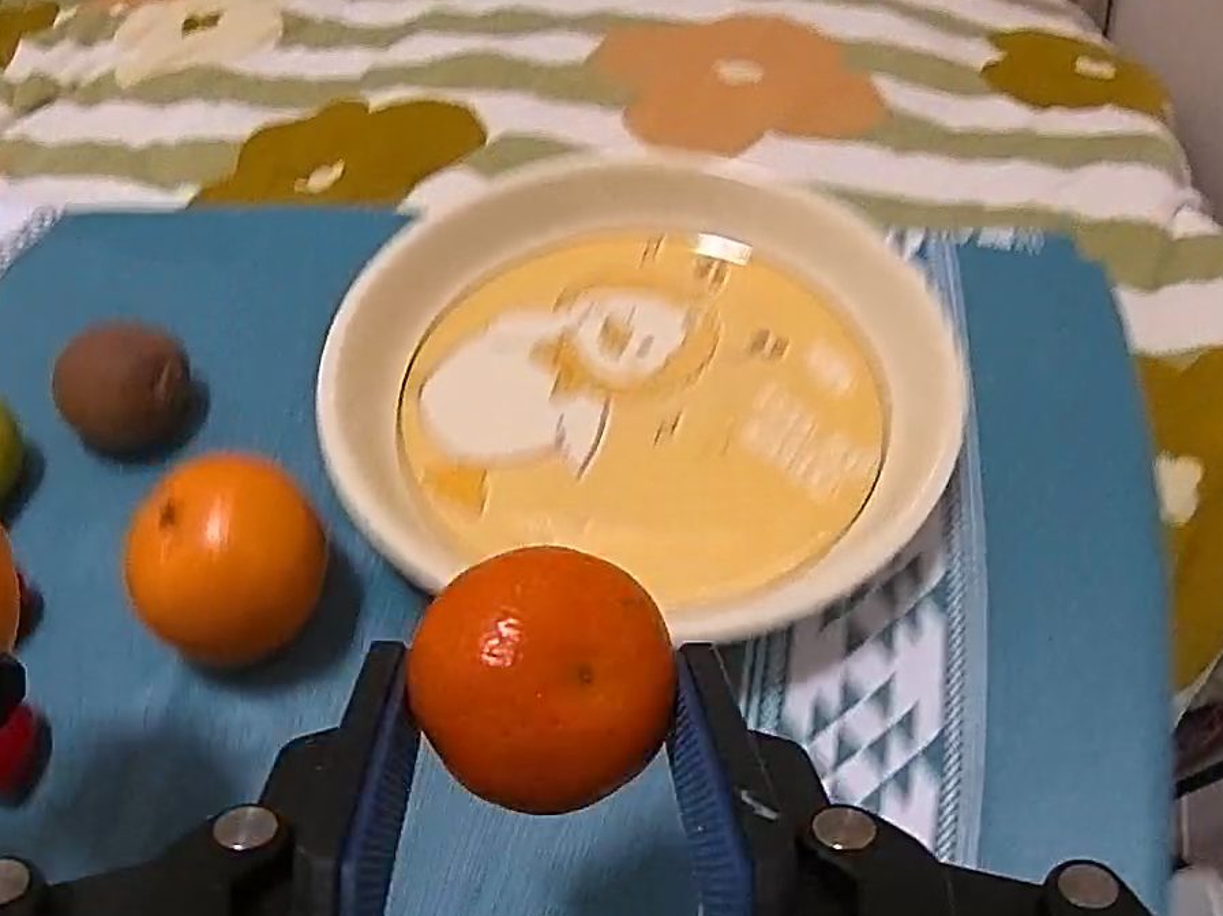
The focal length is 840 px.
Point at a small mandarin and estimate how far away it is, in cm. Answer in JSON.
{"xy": [543, 682], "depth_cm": 10.0}
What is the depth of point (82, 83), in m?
0.93
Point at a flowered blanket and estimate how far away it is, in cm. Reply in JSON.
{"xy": [672, 75], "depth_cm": 74.4}
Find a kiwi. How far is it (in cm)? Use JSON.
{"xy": [123, 378], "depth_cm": 27.2}
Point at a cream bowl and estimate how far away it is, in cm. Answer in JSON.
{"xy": [372, 307], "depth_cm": 27.8}
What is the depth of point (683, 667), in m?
0.11
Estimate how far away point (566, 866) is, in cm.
19.6
